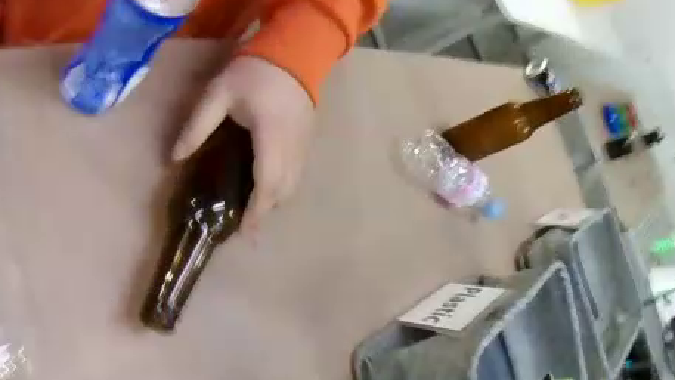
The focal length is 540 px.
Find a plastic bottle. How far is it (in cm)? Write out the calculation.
Position in the image: (436, 167)
Edge pixels: (438, 196), (467, 160)
Size in the image = √((467 − 438)² + (196 − 160)²) = 46 px
True size ≈ 5.5 cm
Distance from the camera = focal length × true size / size in the image = 540 × 5.5 / 46 = 64.6 cm
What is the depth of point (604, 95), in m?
2.08
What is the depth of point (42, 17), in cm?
35.5
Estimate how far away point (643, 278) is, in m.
1.80
